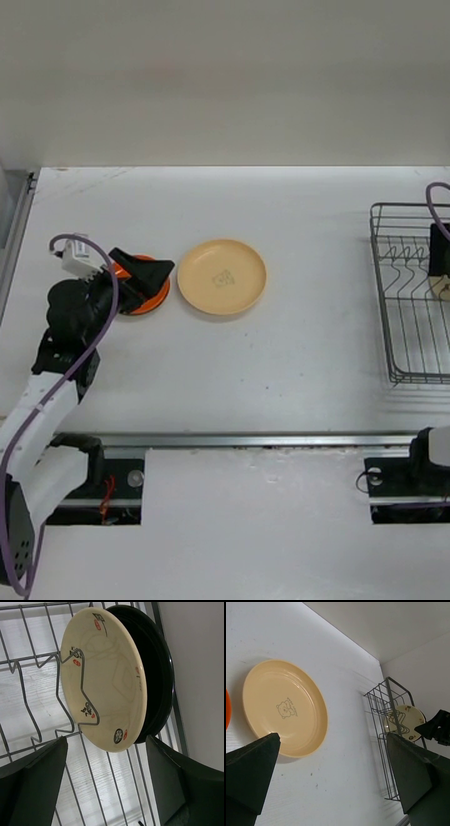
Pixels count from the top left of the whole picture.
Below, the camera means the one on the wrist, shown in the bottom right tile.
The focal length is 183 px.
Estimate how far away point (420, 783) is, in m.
0.088
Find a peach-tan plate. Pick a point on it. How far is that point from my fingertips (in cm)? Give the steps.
Where the fingertips would meet: at (331, 736), depth: about 14.9 cm
Peach-tan plate: at (284, 706), depth: about 36.6 cm
Ahead = object depth - fingertip depth = 36.6 - 14.9 = 21.7 cm
Right of the fingertips: about -10.4 cm
Down from the fingertips: about -3.6 cm
Total distance = sqrt(ahead^2 + right^2 + down^2) = sqrt(21.7^2 + (-10.4)^2 + (-3.6)^2) = 24.3 cm
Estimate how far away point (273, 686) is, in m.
0.358
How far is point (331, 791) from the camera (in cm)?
40.6
